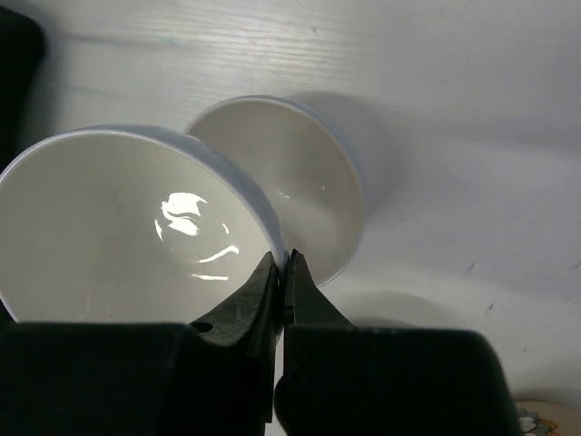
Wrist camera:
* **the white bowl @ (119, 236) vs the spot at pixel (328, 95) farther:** the spot at pixel (328, 95)
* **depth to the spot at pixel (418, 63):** 20.1cm
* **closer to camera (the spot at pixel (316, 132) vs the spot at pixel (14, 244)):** the spot at pixel (14, 244)
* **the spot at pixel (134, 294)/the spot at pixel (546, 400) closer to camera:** the spot at pixel (134, 294)
